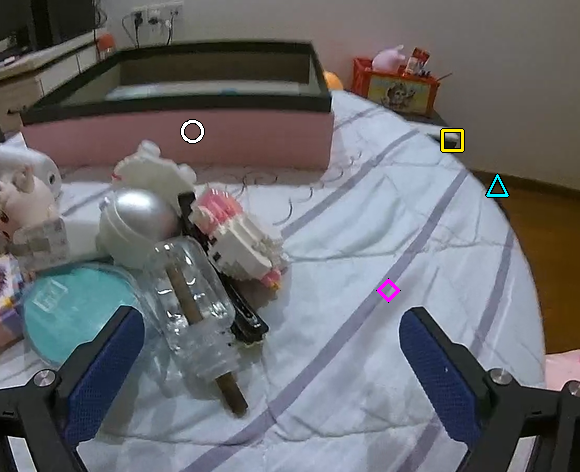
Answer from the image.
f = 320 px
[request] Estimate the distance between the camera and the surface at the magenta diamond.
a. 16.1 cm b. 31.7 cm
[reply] a. 16.1 cm
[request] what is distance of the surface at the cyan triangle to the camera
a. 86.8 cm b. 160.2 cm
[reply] b. 160.2 cm
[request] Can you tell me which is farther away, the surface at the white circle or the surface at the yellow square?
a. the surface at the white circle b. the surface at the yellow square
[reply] b. the surface at the yellow square
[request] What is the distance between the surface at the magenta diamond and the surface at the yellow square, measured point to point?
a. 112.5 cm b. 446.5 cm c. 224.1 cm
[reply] a. 112.5 cm
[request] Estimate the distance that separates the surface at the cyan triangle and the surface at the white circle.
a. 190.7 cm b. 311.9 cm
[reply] a. 190.7 cm
